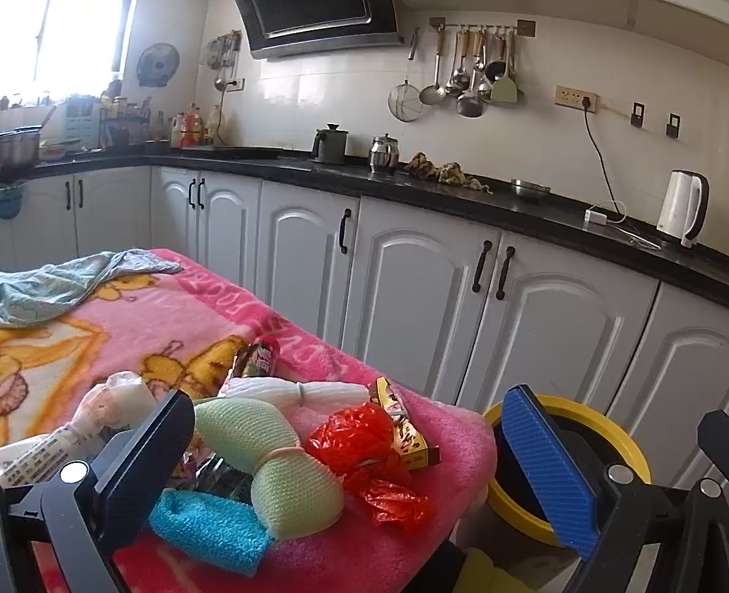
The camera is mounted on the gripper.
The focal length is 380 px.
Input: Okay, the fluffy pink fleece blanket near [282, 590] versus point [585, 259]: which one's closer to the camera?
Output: It's the fluffy pink fleece blanket near [282, 590].
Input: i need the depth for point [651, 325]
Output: That's 0.66 m.
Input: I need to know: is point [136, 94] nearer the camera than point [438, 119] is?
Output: No
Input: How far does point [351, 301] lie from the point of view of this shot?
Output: It's about 1.11 m away.
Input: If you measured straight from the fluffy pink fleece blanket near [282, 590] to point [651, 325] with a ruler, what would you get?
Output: Close to 0.85 m.
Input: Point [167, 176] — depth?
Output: It's about 1.51 m away.
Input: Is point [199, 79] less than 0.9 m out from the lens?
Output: No
